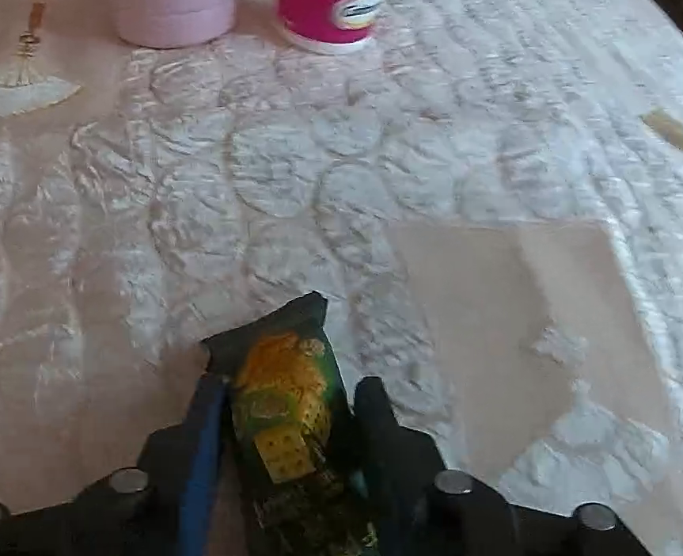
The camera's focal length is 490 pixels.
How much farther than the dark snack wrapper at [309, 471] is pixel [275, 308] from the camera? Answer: About 0.04 metres further away.
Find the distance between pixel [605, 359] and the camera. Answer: About 0.16 metres.
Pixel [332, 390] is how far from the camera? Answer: About 0.11 metres.
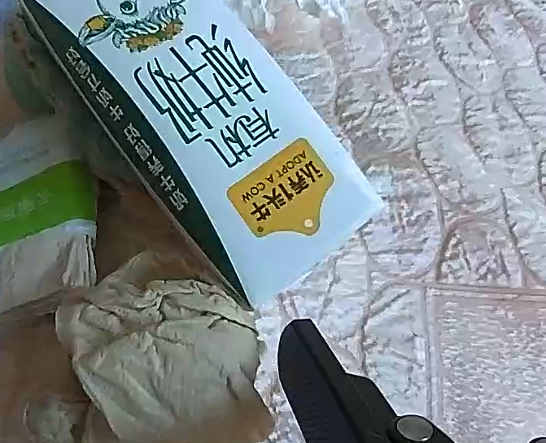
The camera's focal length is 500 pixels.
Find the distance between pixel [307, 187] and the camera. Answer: About 0.13 metres.
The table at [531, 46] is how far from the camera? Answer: About 0.22 metres.
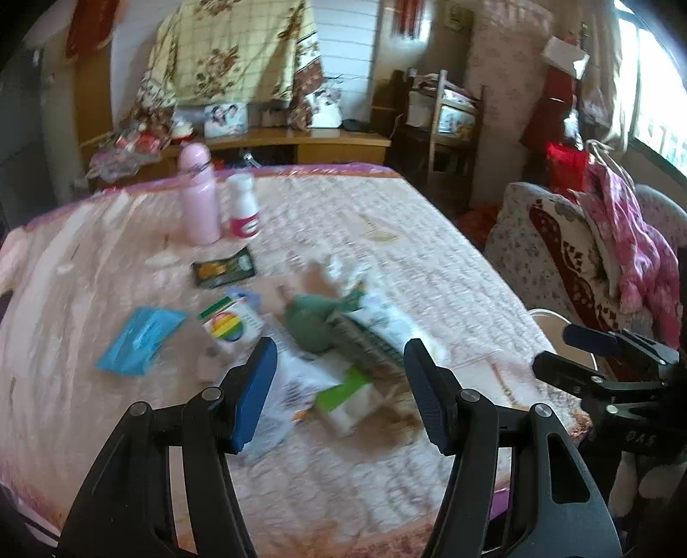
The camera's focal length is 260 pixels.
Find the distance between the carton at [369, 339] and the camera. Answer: About 0.23 metres.
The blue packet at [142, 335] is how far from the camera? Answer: About 0.23 metres.
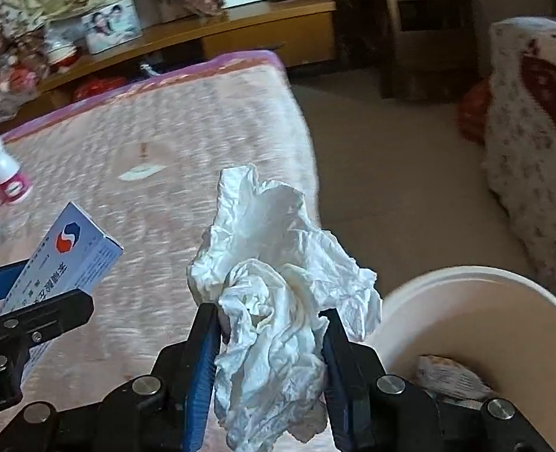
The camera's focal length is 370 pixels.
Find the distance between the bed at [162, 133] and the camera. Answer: About 0.54 metres.
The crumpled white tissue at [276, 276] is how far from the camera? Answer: About 0.12 metres.
